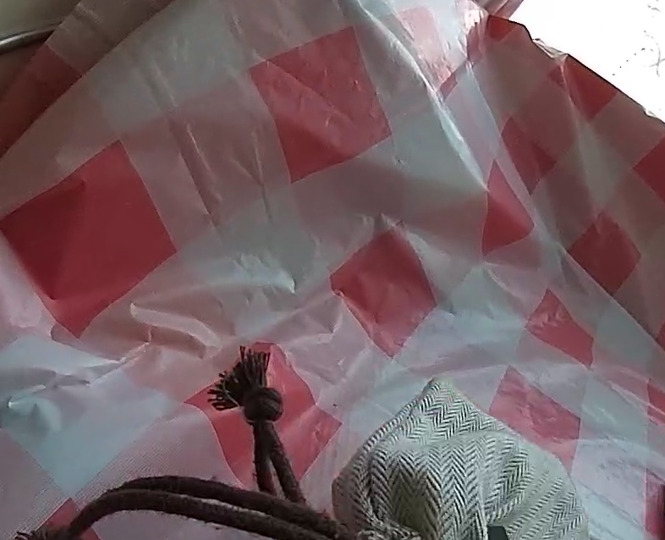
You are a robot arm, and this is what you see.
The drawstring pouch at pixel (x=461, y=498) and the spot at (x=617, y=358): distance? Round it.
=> 32 cm
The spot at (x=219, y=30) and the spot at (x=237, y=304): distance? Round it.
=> 11 cm
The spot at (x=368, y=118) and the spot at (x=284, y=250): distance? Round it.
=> 7 cm
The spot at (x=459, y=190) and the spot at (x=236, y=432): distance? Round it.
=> 18 cm
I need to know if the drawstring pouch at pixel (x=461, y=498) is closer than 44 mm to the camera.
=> No
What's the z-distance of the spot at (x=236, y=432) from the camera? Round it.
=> 18 cm
